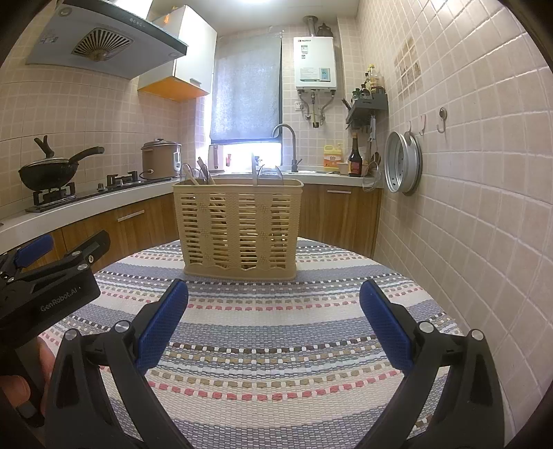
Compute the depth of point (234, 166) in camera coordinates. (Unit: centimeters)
about 193 centimeters
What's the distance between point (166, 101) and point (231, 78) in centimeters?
about 65 centimeters
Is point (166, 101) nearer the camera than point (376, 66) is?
no
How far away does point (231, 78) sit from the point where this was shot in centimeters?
about 164 centimeters
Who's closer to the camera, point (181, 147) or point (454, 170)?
point (454, 170)
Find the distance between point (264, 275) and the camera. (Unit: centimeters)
about 32 centimeters
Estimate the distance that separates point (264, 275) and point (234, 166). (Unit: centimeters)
about 176 centimeters
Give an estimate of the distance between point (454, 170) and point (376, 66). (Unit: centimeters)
about 105 centimeters
